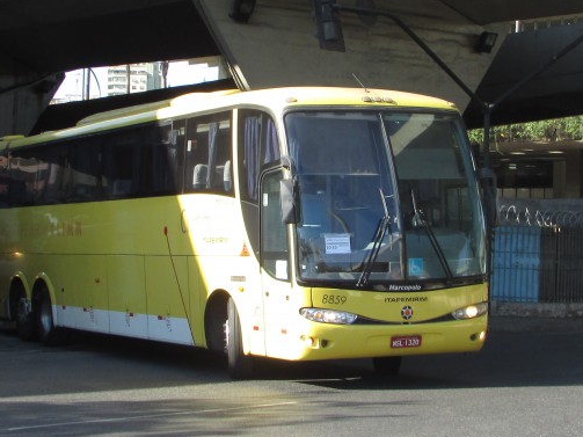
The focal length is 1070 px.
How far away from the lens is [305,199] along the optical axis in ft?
37.6

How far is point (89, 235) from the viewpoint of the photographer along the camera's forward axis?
53.1 feet

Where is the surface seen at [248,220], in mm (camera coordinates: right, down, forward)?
(-493, 27, 12307)

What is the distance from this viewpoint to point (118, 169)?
1548 cm

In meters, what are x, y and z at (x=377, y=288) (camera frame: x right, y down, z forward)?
(0.91, 0.74, 11.42)

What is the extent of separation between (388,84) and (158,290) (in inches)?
580

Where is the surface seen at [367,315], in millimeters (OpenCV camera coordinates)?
(810, 1031, 11396)

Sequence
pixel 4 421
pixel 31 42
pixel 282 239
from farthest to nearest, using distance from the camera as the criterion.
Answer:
pixel 31 42 > pixel 282 239 > pixel 4 421

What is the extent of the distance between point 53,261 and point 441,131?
7820mm

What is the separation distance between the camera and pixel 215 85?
39190 millimetres

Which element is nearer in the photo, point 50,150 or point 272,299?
point 272,299

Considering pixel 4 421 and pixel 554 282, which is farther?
pixel 554 282

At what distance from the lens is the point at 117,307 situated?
51.1ft

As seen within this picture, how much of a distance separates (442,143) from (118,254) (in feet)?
17.8

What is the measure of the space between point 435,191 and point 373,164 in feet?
2.54

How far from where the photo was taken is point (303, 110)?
38.8 feet

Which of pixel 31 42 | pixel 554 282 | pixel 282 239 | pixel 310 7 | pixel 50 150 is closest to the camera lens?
pixel 282 239

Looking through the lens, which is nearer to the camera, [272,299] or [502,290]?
[272,299]

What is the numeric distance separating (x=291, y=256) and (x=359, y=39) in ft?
54.4

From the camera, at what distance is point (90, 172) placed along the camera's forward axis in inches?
640

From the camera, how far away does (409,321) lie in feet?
37.9

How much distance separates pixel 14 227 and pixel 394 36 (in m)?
12.6

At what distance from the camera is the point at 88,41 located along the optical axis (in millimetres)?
37642
